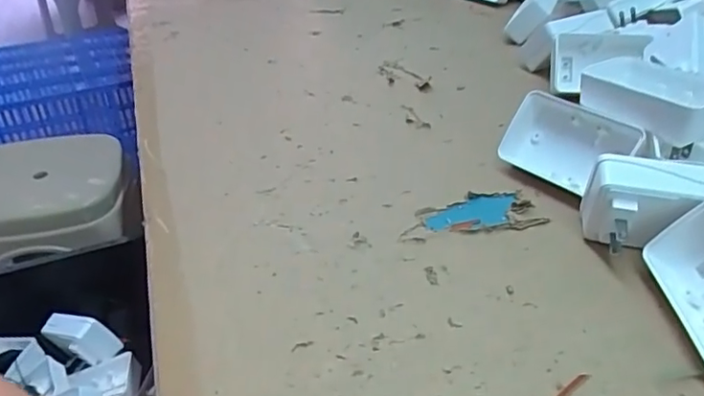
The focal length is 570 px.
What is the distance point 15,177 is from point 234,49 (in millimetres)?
631

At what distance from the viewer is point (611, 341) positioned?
28.8 cm

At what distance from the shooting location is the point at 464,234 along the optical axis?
0.364 meters

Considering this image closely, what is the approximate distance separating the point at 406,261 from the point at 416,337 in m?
0.060

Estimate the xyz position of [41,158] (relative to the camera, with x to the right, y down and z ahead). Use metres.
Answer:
(-0.590, -0.075, 1.085)

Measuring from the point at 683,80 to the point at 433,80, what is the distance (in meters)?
0.226

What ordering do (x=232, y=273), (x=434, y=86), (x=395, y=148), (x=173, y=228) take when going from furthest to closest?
(x=434, y=86), (x=395, y=148), (x=173, y=228), (x=232, y=273)

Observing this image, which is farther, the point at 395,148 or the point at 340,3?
the point at 340,3

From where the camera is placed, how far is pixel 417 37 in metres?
0.689

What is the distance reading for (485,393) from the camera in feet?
0.865

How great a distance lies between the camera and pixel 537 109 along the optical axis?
417 mm

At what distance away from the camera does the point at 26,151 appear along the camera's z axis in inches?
43.54

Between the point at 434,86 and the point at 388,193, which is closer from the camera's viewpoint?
the point at 388,193

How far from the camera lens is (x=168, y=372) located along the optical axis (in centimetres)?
27.3

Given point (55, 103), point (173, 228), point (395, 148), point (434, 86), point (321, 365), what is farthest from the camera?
point (55, 103)

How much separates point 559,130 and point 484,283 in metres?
0.157

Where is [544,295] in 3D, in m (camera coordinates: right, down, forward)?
(0.108, 0.055, 0.315)

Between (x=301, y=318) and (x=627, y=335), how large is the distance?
0.171 m

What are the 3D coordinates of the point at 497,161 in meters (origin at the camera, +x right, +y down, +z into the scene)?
(0.109, -0.027, 0.425)

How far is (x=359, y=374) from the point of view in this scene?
0.273m

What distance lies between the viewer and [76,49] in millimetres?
1790

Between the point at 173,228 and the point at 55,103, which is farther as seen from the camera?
the point at 55,103

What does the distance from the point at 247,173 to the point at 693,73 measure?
334 mm
